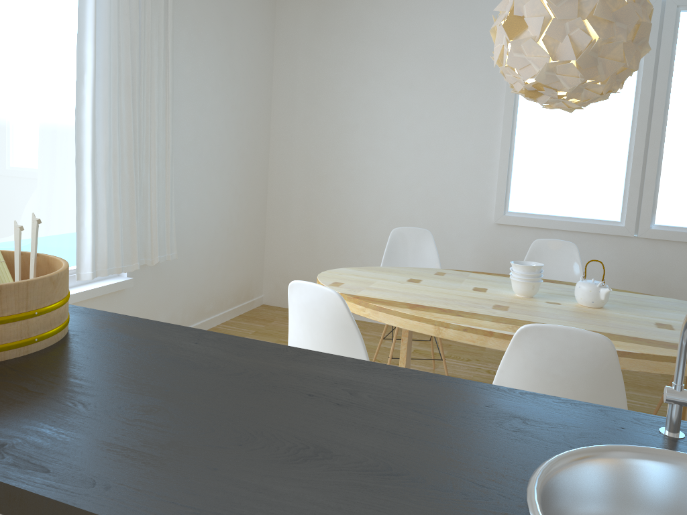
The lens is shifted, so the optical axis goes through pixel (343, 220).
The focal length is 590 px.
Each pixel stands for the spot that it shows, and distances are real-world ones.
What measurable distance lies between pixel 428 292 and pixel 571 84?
1092mm

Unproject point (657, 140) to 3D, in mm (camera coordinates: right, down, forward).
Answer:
(2064, -524, 3907)

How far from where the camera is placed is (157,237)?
3504 millimetres

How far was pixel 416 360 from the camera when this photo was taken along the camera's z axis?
156 inches

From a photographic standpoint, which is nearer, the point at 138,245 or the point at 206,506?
the point at 206,506

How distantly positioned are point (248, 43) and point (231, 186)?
1.09m

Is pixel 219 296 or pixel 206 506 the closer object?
pixel 206 506

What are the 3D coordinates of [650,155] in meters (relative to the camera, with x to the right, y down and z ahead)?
(2.03, -0.43, 3.93)

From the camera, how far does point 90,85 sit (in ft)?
9.78

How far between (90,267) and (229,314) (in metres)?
1.68

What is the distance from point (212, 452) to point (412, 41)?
161 inches

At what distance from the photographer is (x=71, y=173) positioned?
10.3 feet

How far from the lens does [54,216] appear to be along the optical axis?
3.05 metres

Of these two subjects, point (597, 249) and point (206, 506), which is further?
point (597, 249)

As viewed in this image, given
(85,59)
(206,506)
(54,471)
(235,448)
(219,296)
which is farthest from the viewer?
(219,296)

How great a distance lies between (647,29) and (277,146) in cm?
316

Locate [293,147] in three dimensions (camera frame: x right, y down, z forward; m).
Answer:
(-0.41, -0.60, 4.89)

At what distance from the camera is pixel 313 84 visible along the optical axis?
188 inches

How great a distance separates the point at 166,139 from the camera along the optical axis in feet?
11.8

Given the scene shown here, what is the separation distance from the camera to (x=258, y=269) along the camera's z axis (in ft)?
16.4

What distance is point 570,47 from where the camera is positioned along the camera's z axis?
2.25 metres

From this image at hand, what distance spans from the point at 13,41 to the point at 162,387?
2.41 meters

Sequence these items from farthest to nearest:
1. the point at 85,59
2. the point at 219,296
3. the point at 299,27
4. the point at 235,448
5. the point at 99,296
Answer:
the point at 299,27 > the point at 219,296 > the point at 99,296 > the point at 85,59 > the point at 235,448
